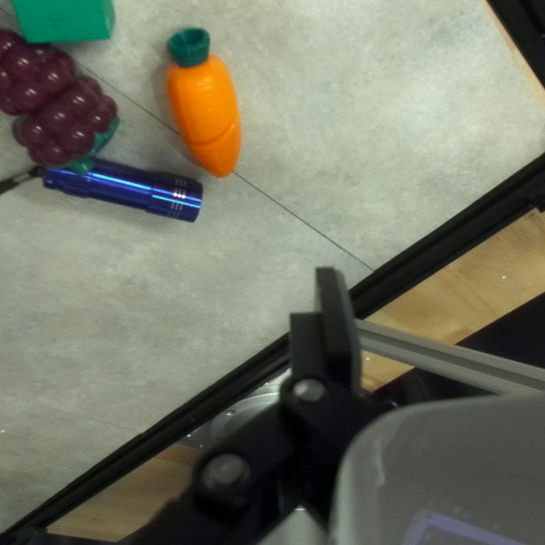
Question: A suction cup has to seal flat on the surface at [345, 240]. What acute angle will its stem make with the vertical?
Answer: about 0°

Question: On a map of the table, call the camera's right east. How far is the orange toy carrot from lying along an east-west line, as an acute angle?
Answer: about 82°

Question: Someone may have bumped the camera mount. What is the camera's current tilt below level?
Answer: about 43°

